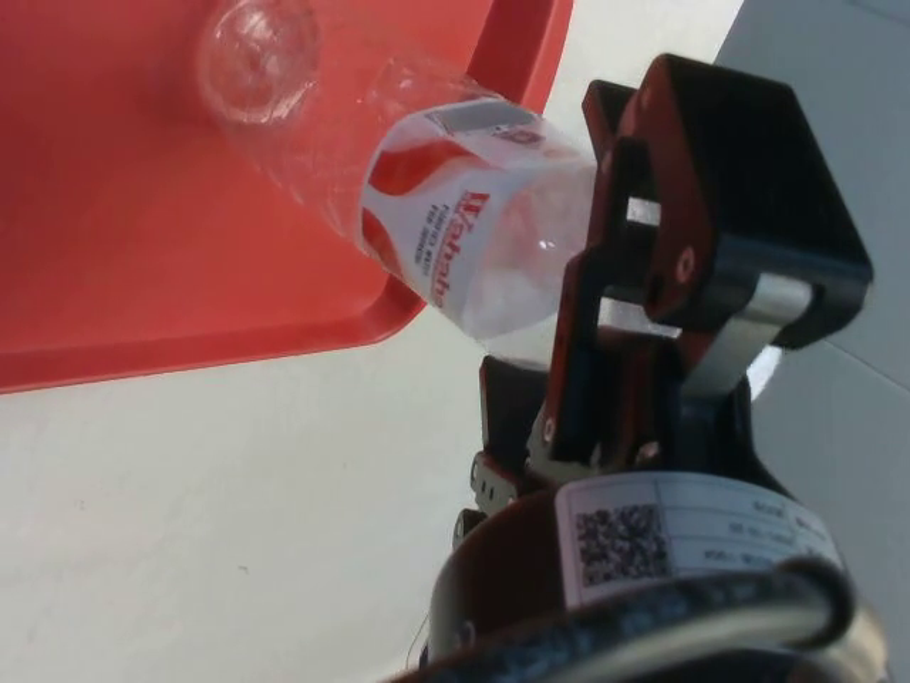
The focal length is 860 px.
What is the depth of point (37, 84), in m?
0.287
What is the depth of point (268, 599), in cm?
58.3
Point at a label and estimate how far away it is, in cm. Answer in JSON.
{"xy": [450, 167], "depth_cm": 23.6}
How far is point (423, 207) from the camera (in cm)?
23.7
